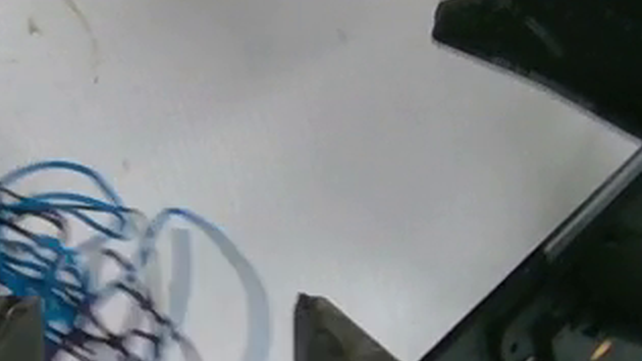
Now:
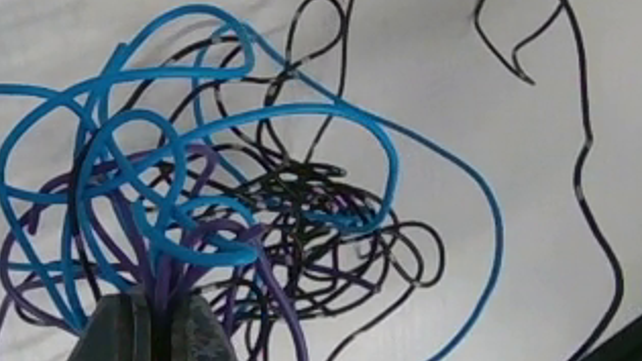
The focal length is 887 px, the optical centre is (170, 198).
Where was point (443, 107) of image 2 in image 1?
[223, 144]
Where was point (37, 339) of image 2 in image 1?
out of view
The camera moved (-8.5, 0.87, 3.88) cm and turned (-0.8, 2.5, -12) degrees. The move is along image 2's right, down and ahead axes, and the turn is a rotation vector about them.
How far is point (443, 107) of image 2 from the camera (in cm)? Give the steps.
Match in image 1: (223, 144)
Lens distortion: small
Without the rotation = (223, 144) rotated by (0.8, -2.5, 12) degrees = (196, 140)
Shift in x = 196 - 443 = -247 px
Pixels from centre = 196 - 170 = 26 px
Depth = (focal length · move right - pixels from centre · move ahead) / shift = (887 · (-8.5) - 26 · 3.88) / (-247) = (-7539.5 - 100.88) / (-247) = -7640.38 / (-247) = 30.9 cm
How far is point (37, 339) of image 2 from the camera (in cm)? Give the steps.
Match in image 1: out of view, so can't triangulate
Depth ≈ 24.3 cm
